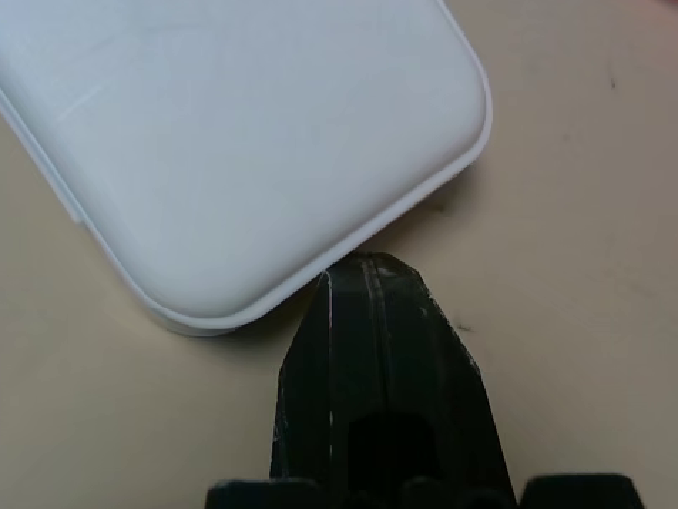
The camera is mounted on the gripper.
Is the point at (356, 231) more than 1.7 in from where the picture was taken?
yes
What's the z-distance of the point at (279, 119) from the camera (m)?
0.105
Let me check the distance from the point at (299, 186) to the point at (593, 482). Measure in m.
0.065
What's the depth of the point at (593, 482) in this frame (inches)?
2.5
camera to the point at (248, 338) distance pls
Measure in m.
0.120
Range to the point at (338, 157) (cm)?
10.6
